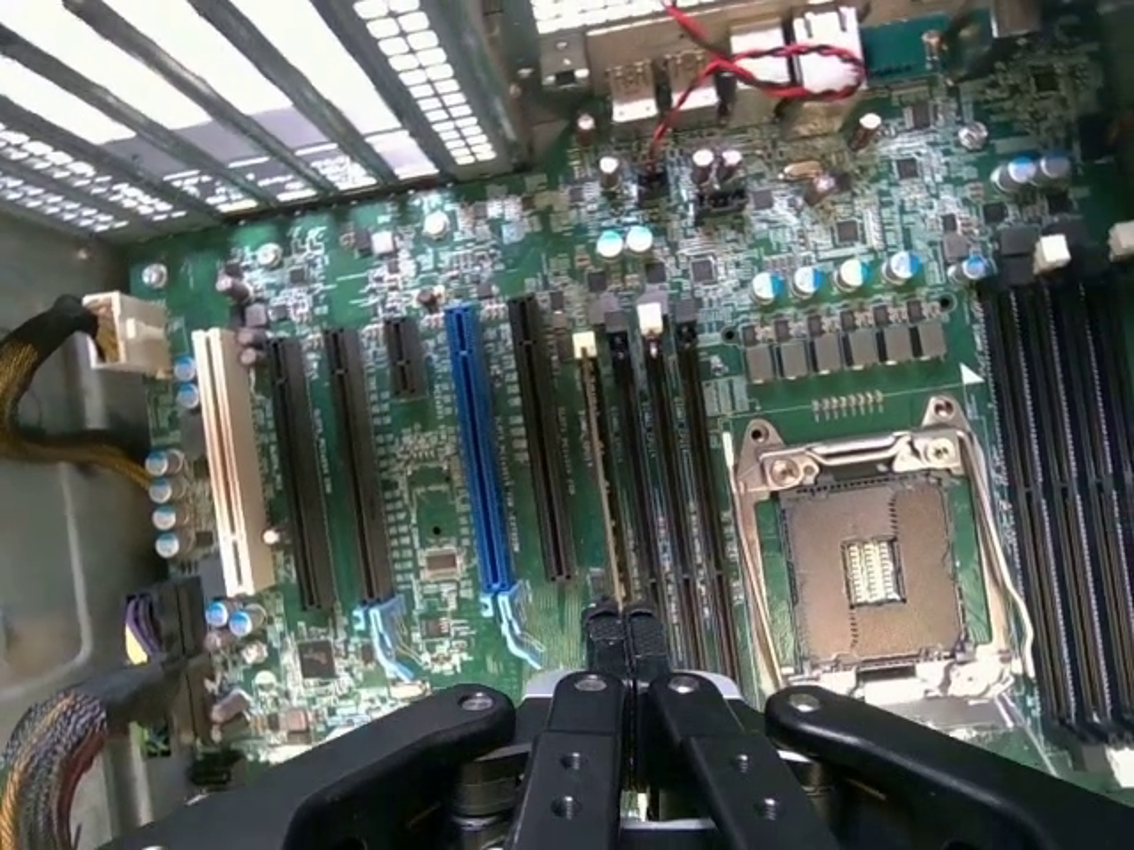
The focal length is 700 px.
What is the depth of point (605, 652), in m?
0.133
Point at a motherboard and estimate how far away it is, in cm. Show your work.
Position in the image: (686, 379)
Opposite edges: (149, 419), (1010, 405)
Span in pixels = √((1010 - 149)² + (419 - 405)²) = 861 px
Actual span ≈ 27.8 cm
Distance = focal length · actual span / span in pixels = 700 · 27.8 / 861 = 22.6 cm
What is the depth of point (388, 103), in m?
0.172
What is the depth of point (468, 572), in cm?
22.8
